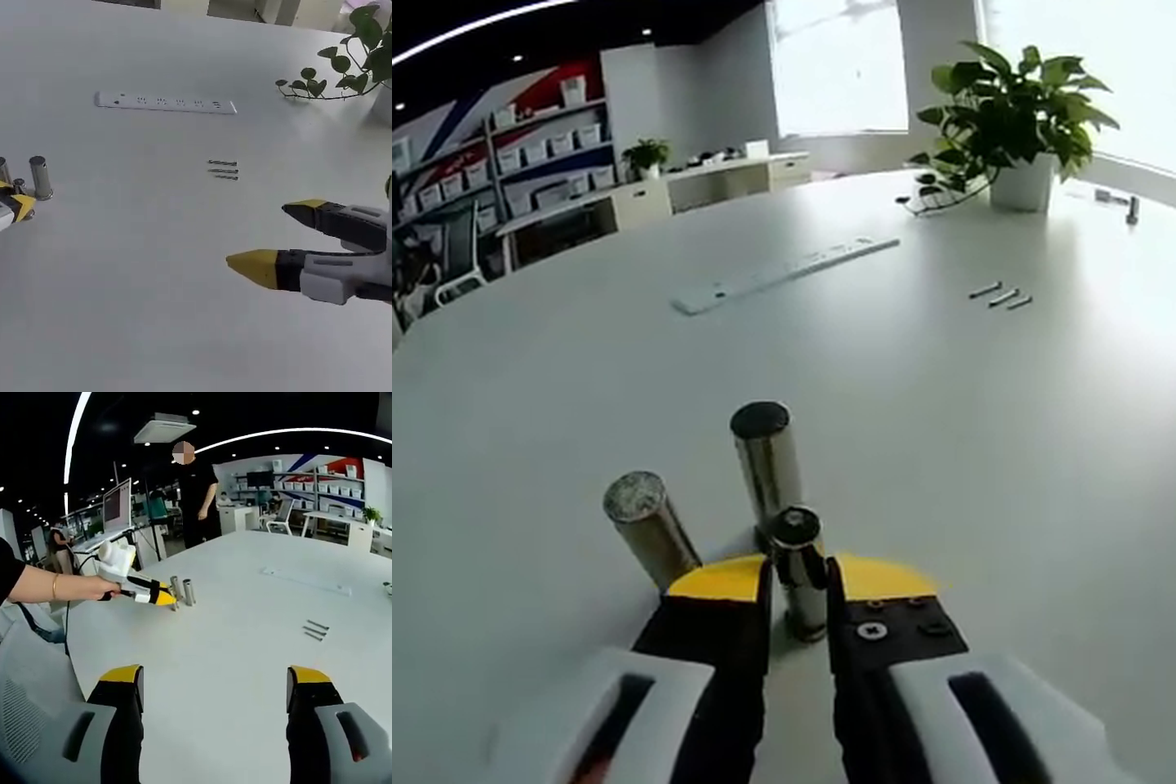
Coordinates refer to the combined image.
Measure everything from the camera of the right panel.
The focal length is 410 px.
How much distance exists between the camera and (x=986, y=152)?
23.15 inches

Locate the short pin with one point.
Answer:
[798,542]

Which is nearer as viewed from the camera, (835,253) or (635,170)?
(835,253)

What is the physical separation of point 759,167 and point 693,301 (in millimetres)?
3061

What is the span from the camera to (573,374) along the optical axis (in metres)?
0.307

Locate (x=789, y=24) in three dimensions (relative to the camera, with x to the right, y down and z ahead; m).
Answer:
(0.028, -3.632, 2.849)

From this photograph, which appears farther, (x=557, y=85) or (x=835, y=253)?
(x=557, y=85)

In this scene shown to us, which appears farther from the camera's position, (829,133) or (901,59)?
(829,133)

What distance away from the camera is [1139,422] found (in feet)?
0.604

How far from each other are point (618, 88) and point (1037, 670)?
5814 millimetres

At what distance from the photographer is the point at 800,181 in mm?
3020

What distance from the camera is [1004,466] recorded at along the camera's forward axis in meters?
0.181

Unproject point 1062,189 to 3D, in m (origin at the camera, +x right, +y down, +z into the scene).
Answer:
(0.914, -0.658, 0.997)

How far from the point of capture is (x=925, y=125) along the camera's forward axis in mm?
2409

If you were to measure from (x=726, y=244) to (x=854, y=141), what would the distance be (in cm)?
319.1

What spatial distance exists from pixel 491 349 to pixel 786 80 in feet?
14.015

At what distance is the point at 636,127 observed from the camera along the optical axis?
4159mm

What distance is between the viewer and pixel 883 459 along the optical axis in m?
0.199
